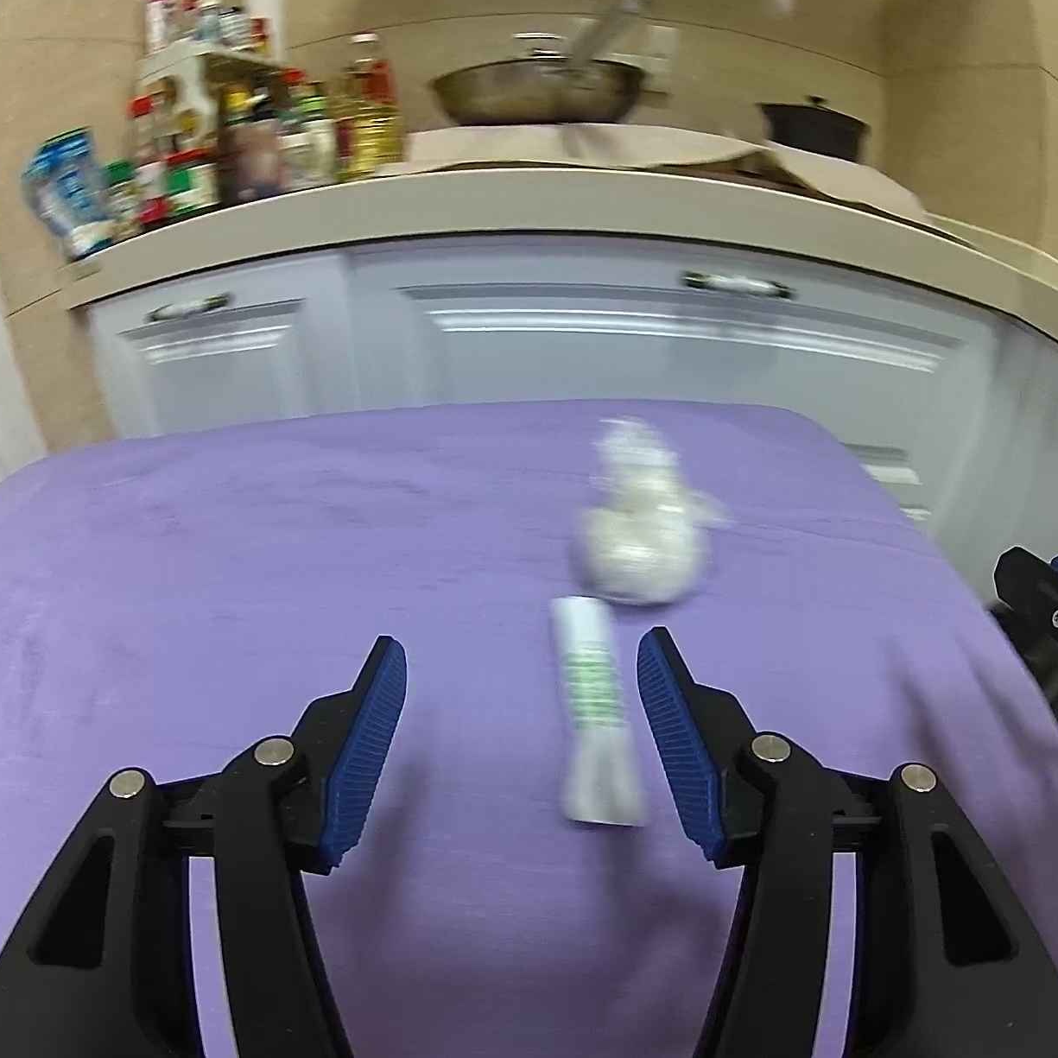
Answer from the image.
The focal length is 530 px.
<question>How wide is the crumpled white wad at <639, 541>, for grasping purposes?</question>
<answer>~5 centimeters</answer>
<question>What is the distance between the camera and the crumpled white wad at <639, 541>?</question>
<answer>~21 centimeters</answer>
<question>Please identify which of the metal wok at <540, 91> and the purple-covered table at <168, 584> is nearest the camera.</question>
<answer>the purple-covered table</answer>
